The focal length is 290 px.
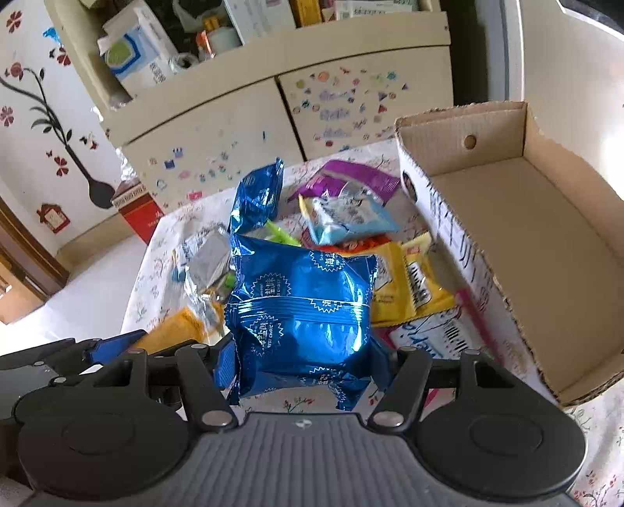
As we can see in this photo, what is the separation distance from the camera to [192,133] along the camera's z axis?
37.2 centimetres

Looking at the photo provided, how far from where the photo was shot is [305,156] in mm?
432

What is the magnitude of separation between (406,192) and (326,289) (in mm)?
225

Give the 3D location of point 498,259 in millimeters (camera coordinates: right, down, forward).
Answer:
(175, -6, 220)

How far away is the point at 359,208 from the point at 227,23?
1.091 feet

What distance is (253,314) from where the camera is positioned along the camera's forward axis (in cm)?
12.4

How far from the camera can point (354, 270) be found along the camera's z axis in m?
0.134

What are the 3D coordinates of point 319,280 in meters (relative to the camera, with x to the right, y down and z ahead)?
(0.007, 0.006, 0.130)

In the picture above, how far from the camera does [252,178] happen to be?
340 millimetres

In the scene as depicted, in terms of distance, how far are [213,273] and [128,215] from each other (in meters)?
0.551

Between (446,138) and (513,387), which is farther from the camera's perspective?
(446,138)

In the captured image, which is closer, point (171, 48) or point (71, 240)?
point (171, 48)

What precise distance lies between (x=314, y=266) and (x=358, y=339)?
0.038 m

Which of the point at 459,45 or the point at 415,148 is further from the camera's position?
the point at 459,45

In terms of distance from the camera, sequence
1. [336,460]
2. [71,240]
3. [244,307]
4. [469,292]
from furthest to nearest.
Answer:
1. [71,240]
2. [469,292]
3. [244,307]
4. [336,460]

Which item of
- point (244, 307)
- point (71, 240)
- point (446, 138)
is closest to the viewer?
point (244, 307)

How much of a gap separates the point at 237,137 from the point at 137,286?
0.259 metres

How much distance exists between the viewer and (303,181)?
40.5 cm

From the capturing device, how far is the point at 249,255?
0.136 metres

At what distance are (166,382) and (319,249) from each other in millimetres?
187

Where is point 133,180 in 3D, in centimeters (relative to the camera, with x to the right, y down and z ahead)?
(-43.3, -21.7, 61.8)

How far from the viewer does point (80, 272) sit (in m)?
1.051

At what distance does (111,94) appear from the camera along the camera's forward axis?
31.6 cm
